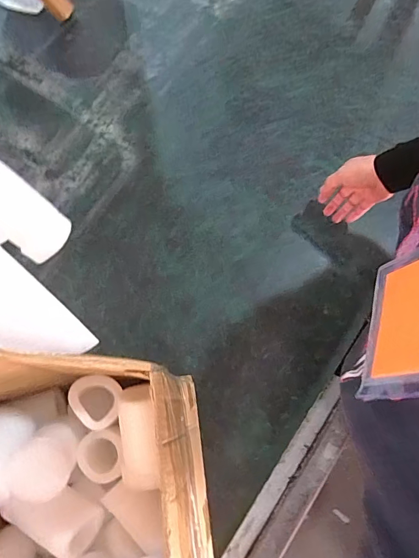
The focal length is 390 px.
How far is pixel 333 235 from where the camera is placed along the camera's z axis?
29.16 inches

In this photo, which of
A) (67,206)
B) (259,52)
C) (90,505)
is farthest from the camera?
(259,52)

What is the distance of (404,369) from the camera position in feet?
0.75

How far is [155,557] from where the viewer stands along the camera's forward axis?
0.43 meters

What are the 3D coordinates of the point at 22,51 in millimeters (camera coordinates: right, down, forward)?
(-389, -466, 890)

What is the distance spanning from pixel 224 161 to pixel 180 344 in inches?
14.71

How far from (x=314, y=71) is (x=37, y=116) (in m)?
0.58

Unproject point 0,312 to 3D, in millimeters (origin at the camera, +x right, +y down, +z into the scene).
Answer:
(-308, 54, 589)

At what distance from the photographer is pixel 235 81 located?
0.85 meters

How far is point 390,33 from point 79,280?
0.83 metres

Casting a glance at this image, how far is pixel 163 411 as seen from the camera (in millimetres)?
333

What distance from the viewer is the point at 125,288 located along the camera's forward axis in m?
0.73

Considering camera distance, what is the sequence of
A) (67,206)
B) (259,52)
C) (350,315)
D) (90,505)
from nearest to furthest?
(90,505) < (350,315) < (67,206) < (259,52)

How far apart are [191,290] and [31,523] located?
42.9 cm

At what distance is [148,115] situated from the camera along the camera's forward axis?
0.84 metres

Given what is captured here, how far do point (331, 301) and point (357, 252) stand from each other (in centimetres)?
10.6

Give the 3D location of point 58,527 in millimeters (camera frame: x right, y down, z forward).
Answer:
(-178, 297, 440)

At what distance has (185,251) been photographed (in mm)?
752

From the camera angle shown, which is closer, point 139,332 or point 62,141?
point 139,332

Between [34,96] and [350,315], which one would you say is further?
[34,96]

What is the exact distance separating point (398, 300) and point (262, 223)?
514 millimetres

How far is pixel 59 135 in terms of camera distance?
838 millimetres
